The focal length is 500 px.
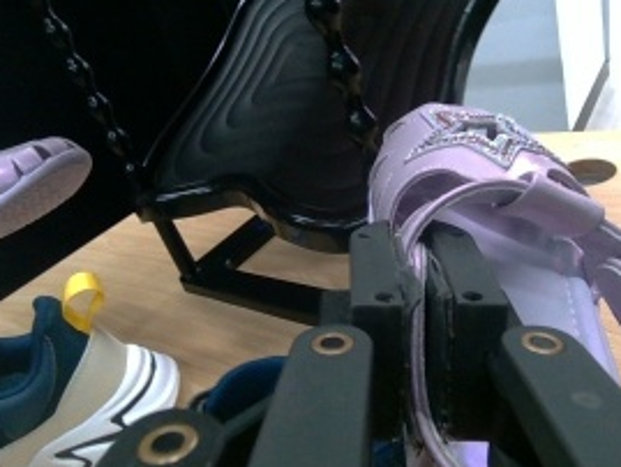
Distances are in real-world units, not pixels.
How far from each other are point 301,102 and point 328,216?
128mm

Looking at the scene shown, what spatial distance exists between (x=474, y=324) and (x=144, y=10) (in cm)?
153.9

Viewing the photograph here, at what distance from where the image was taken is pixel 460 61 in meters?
0.29

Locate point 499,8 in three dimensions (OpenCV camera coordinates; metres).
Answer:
(0.605, -0.719, 1.541)

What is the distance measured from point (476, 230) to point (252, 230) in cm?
40.0

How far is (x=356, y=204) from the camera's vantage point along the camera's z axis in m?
0.27

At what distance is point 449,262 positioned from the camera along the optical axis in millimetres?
86

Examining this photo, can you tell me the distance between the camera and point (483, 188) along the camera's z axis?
0.339 ft

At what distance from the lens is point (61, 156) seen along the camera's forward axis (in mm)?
393

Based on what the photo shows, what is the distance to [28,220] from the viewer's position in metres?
0.42

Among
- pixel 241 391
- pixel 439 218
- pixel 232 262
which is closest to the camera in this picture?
pixel 439 218

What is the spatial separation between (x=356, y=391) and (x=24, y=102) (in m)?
1.33

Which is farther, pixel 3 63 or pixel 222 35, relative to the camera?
pixel 222 35

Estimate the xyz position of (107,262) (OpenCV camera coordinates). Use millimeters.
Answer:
(-227, 33, 593)

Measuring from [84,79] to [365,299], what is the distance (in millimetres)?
376

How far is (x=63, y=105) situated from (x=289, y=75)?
1.04 metres

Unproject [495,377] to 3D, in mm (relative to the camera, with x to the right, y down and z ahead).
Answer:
(27, 21, 70)

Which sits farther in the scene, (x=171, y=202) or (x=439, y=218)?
(x=171, y=202)

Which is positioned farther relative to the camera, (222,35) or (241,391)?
(222,35)

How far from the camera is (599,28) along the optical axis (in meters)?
2.00

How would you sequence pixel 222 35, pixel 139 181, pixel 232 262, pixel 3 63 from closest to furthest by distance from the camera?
pixel 139 181 → pixel 232 262 → pixel 3 63 → pixel 222 35

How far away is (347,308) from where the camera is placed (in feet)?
0.28

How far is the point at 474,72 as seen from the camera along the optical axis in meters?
1.70
